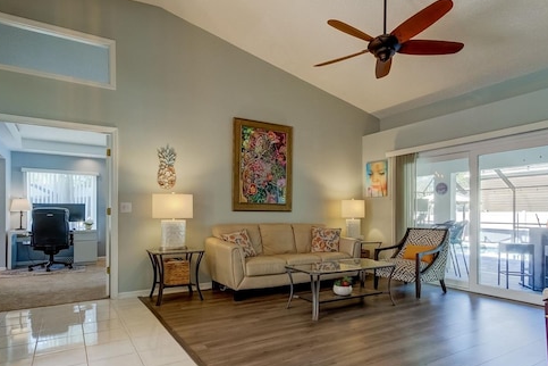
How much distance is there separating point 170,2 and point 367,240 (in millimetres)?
4748

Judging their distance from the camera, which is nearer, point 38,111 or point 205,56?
point 38,111

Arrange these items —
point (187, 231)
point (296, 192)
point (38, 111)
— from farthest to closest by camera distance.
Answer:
point (296, 192)
point (187, 231)
point (38, 111)

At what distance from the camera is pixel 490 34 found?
3.83 m

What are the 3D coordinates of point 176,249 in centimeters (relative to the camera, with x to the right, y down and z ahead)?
(-121, 83, 422)

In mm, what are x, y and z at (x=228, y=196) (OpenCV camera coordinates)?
(-664, 202, 5044)

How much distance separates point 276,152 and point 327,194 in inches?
48.5

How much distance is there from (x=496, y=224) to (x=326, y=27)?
3338 mm

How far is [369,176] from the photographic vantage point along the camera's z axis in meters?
6.21

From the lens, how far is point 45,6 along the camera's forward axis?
13.4ft

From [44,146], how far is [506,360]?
8.74 m

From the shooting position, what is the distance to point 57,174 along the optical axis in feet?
26.3

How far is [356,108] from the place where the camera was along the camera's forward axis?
6302 millimetres

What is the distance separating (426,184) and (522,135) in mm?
1449

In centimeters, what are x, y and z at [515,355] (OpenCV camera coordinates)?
(182, 130, 251)

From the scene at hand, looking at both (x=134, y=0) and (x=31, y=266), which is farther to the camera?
(x=31, y=266)

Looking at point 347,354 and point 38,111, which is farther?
point 38,111

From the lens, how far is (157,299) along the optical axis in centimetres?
407

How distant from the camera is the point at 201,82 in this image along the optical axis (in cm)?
491

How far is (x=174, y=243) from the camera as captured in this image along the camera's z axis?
425 centimetres

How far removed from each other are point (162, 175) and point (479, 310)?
4.08 metres

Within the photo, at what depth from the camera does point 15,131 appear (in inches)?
250

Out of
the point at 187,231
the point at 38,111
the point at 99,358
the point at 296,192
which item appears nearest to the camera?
the point at 99,358
